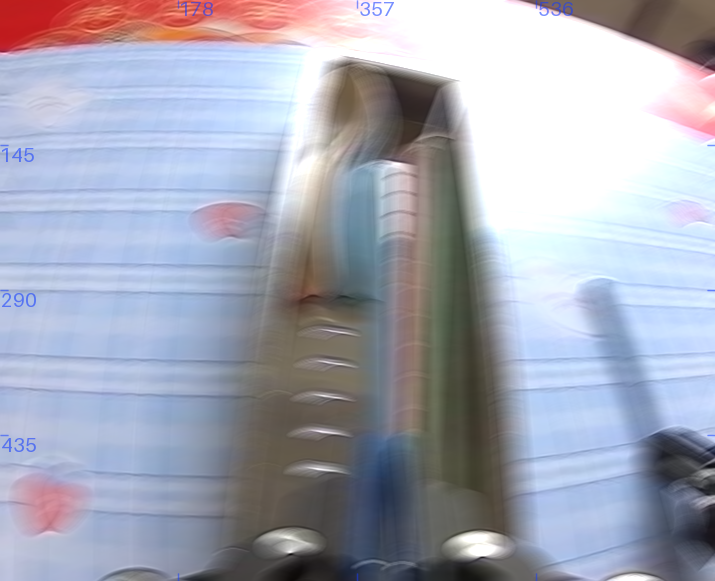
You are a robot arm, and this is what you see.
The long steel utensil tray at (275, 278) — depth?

19.2 cm

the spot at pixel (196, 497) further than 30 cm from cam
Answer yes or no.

No

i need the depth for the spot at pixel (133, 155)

27.0 cm

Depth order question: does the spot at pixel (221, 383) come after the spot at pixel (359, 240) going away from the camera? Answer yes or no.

No

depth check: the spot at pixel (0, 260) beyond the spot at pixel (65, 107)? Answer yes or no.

No

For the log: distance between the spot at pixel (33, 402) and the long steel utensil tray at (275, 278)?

12.0 cm

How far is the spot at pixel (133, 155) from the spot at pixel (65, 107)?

8.0 cm

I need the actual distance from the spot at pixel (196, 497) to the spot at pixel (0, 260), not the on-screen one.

16.0 cm

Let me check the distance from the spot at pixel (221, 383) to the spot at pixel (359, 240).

9.1 cm

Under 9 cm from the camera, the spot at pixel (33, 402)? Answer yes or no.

No

